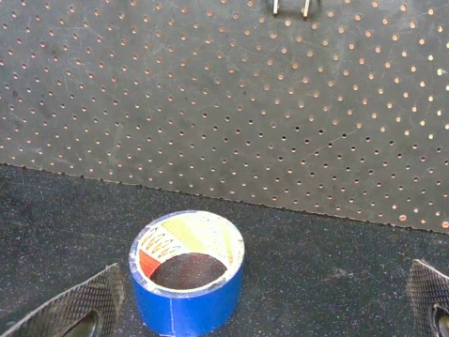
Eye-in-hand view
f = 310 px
Q: Along the approach axis, how far is the pegboard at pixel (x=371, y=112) ahead of the jaws? No need to be exact.
A: Approximately 24 cm
Q: Along the approach axis, how far is the tape roll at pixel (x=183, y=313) ahead of the jaws? No need to be exact.
A: Approximately 7 cm
Q: How far left/right must the TCP travel to sit in line with the tape roll? No need to be exact.
A: Left by 6 cm
Q: Given the wrist camera frame, should the end effector be moved up or down to point directly at the tape roll?
A: Down
